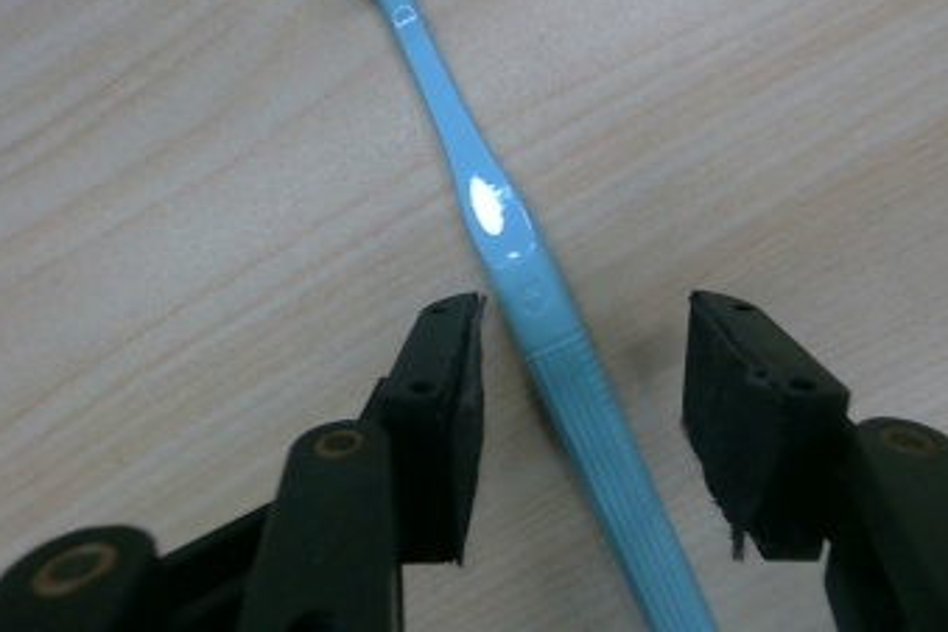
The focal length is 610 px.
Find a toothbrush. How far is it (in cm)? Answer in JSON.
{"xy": [504, 236], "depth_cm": 11.4}
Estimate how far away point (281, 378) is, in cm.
11.8
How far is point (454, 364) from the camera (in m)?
0.08
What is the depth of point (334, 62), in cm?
11.4
